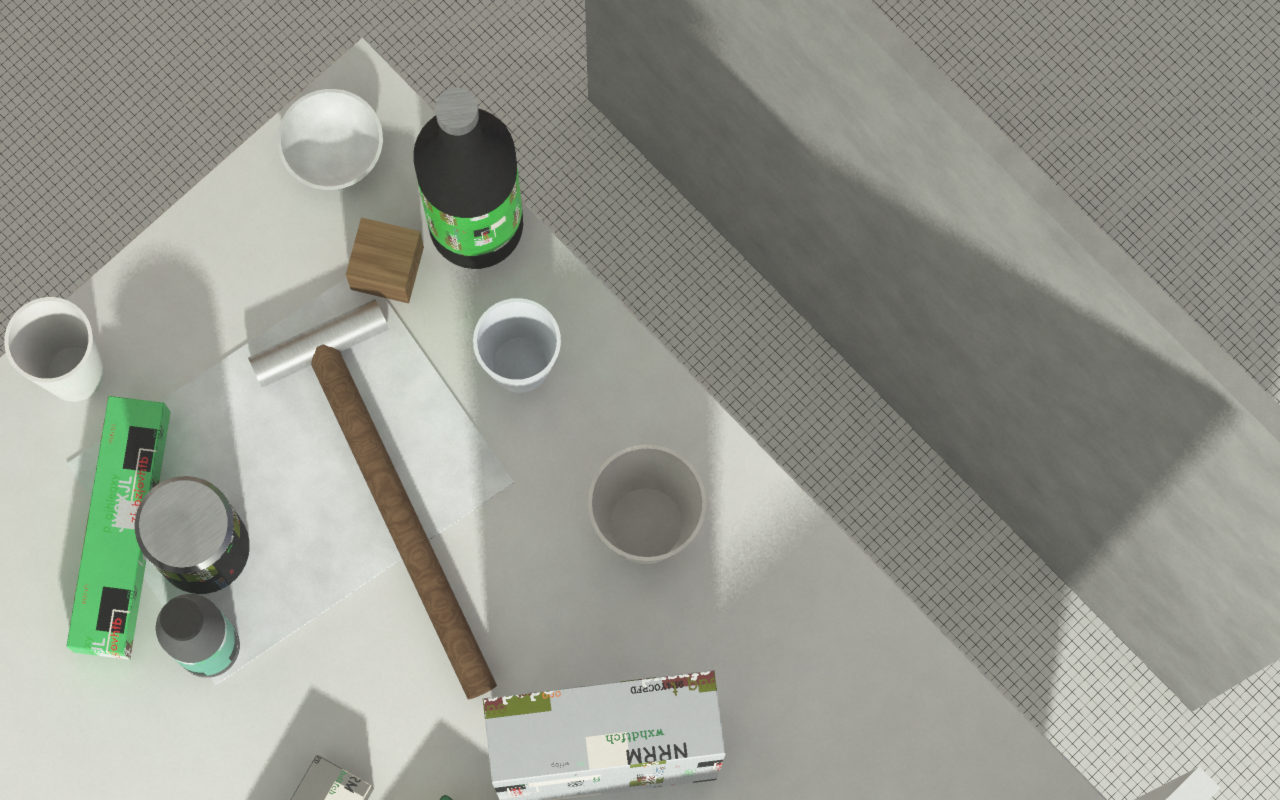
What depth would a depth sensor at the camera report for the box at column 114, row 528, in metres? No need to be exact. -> Roughly 2.3 meters from the viewpoint.
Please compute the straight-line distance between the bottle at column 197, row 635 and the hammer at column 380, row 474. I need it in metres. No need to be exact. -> Approximately 0.2 meters.
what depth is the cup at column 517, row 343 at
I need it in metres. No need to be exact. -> Roughly 2.4 meters.
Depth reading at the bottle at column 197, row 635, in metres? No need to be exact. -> 2.2 meters or so.
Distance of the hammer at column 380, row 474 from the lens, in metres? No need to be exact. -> About 2.4 meters from the camera.
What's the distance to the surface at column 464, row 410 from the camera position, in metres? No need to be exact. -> I'd say 2.4 meters.
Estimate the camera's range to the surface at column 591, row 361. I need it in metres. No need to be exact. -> I'd say 2.4 meters.
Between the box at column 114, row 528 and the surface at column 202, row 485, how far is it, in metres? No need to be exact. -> Somewhere around 0.1 meters.
